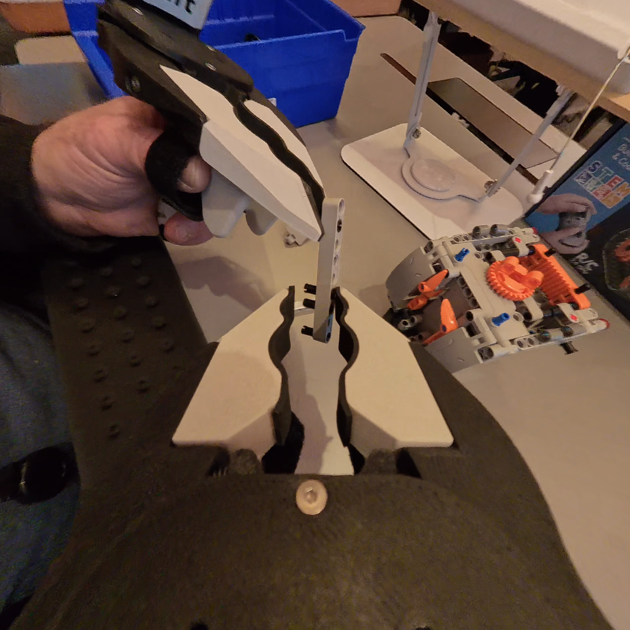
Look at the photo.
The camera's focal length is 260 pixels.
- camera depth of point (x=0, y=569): 5.8 inches
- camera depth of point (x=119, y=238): 9.5 inches
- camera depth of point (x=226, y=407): 2.8 inches
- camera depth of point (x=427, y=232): 12.6 inches
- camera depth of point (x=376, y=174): 14.0 inches
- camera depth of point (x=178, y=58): 5.1 inches
